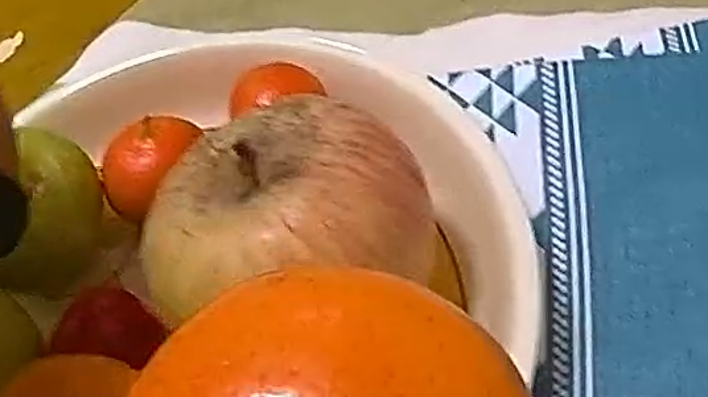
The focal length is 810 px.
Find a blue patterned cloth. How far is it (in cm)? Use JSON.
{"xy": [691, 255], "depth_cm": 21.0}
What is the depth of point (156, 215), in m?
0.19
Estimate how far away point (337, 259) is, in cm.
17.0
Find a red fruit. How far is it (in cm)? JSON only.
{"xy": [110, 327], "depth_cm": 19.9}
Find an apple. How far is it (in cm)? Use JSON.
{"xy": [288, 195], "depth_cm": 17.3}
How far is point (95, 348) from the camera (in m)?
0.20
